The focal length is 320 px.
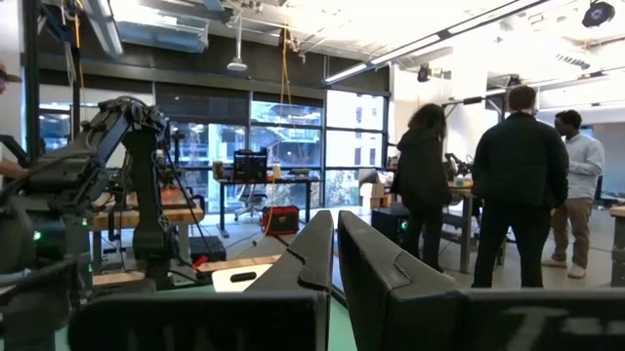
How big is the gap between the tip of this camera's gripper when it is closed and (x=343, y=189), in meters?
5.33

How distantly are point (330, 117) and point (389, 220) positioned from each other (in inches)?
90.86

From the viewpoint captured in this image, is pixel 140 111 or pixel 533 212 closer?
pixel 140 111

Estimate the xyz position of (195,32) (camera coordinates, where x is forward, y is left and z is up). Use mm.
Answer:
(3936, 1403, 1761)

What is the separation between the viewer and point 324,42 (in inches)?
187.43

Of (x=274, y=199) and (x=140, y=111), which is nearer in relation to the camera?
(x=140, y=111)

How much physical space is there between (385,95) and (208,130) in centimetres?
300.6

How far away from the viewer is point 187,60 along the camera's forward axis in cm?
454.1

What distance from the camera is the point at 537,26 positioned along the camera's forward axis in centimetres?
422.0

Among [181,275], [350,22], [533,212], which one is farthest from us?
[350,22]

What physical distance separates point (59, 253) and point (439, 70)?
19.071ft

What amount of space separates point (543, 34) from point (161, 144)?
17.554 ft

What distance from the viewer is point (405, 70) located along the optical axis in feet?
17.64

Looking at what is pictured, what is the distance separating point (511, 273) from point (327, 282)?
12.635 feet

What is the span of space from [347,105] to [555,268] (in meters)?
3.55

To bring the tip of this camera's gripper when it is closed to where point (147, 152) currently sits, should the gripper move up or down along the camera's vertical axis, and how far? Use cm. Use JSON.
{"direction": "up", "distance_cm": 6.3}

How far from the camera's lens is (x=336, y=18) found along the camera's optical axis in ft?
13.12

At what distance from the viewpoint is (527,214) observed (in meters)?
2.02

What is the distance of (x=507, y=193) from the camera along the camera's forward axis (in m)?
2.03

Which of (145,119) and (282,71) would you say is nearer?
(145,119)

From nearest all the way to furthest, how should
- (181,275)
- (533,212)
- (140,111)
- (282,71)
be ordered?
(140,111)
(181,275)
(533,212)
(282,71)

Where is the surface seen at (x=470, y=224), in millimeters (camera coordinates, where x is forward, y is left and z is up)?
(3338, -1673, -515)

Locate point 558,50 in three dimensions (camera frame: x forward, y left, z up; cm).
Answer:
(442.0, -345.5, 174.4)

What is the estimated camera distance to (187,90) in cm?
460.2

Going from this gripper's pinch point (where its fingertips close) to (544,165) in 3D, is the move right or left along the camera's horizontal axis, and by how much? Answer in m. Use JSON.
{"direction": "right", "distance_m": 1.416}

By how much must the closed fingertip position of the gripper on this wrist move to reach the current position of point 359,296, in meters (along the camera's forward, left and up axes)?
(-0.031, -0.002, -0.011)

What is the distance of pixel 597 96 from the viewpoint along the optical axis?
15.454 ft
